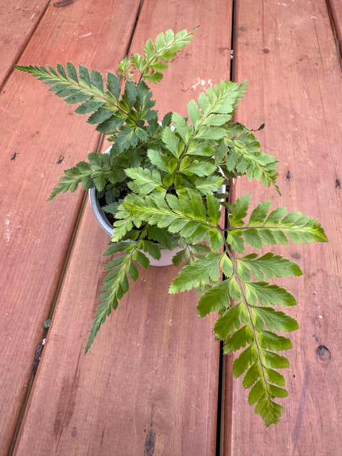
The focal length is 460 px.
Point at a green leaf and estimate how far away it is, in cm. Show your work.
Location: (269, 266)
Opposite edges: (237, 261), (301, 270)
Size in the image = sqrt((301 - 237)^2 + (270 - 261)^2) = 65 px
Real size: about 4.1 cm
Depth = focal length * real size / size in the image = 460 * 4.1 / 65 = 29.0 cm
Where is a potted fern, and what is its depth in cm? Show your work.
Location: (188, 205)
Opposite edges: (111, 74), (282, 410)
Size in the image = sqrt((282 - 111)^2 + (410 - 74)^2) = 377 px
Real size: about 25.6 cm
Depth = focal length * real size / size in the image = 460 * 25.6 / 377 = 31.2 cm
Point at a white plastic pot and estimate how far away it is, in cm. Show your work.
Location: (110, 227)
Opposite edges: (89, 197), (171, 258)
Size in the image = sqrt((171 - 89)^2 + (258 - 197)^2) = 102 px
Real size: about 8.3 cm
Depth = focal length * real size / size in the image = 460 * 8.3 / 102 = 37.4 cm
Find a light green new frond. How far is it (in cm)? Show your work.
Location: (157, 54)
Opposite edges: (126, 77), (196, 27)
Size in the image = sqrt((196 - 126)^2 + (77 - 27)^2) = 86 px
Real size: about 6.4 cm
Depth = focal length * real size / size in the image = 460 * 6.4 / 86 = 34.2 cm
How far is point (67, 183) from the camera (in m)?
0.347
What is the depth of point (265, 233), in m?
0.301
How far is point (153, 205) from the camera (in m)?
0.300
